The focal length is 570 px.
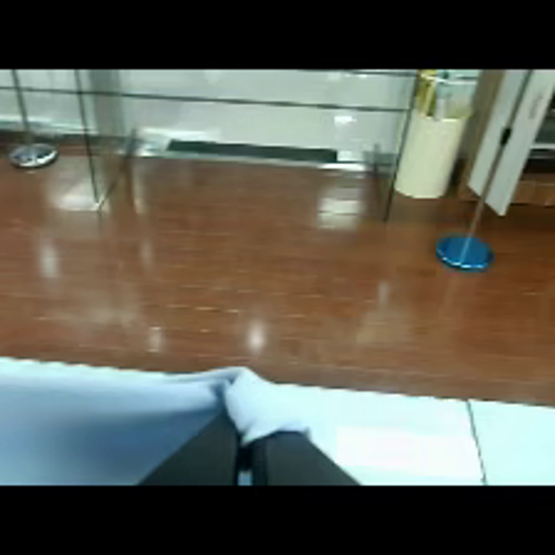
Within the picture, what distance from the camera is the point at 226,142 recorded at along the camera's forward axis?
1.936 meters
